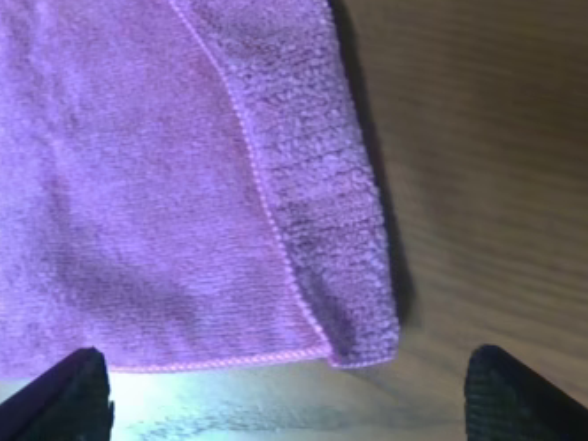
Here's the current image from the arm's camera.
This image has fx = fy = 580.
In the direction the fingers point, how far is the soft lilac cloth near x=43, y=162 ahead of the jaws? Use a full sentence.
The fingertips would come level with the soft lilac cloth near x=43, y=162 after a forward move of 5.2 in.
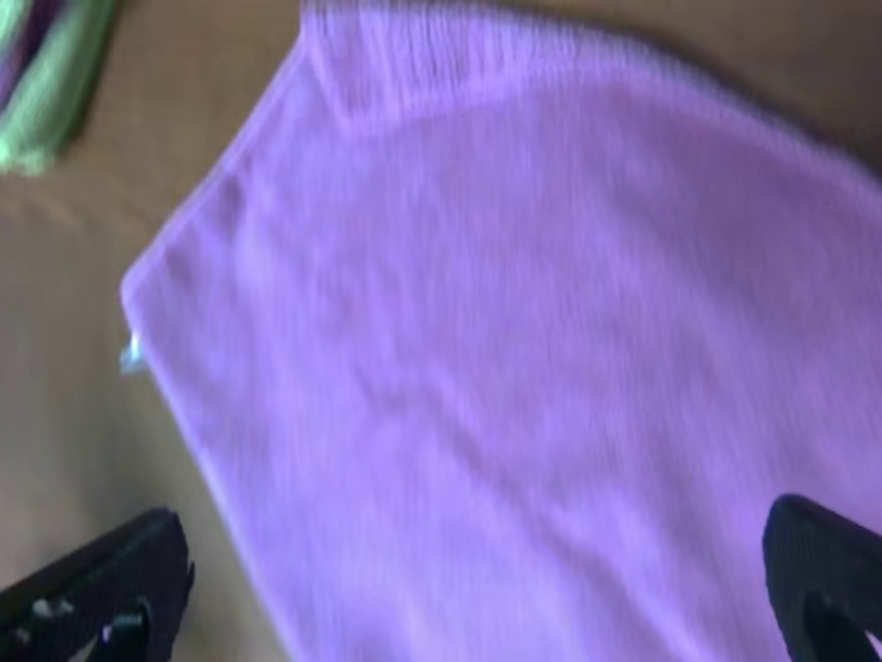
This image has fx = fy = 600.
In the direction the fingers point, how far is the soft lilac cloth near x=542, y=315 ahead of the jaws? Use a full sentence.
The fingertips would come level with the soft lilac cloth near x=542, y=315 after a forward move of 5.1 in.
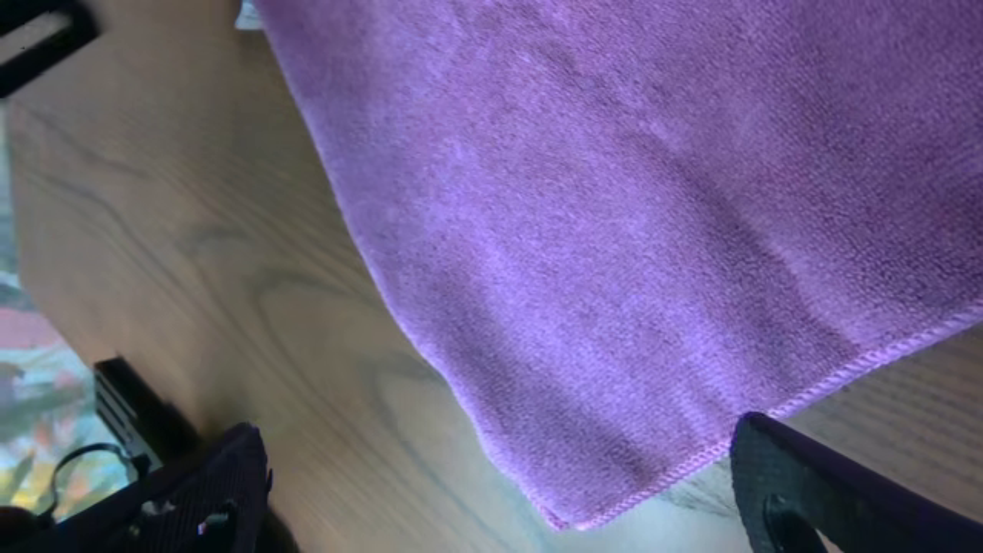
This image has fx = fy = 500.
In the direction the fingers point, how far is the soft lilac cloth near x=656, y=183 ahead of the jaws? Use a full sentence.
The fingertips would come level with the soft lilac cloth near x=656, y=183 after a forward move of 3.5 in.
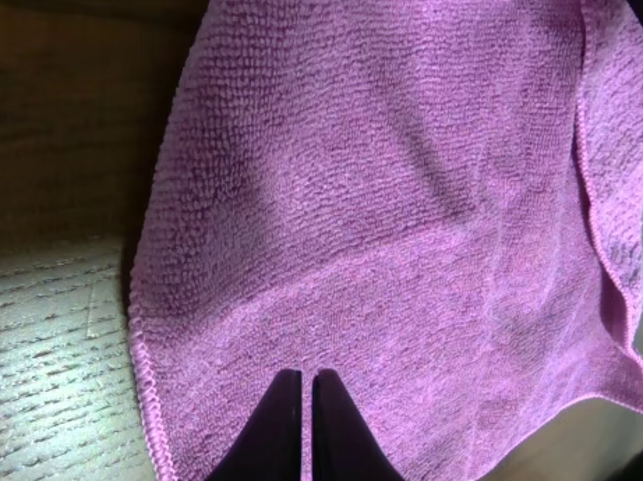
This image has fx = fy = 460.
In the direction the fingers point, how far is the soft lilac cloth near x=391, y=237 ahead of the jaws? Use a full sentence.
The fingertips would come level with the soft lilac cloth near x=391, y=237 after a forward move of 2.3 in.
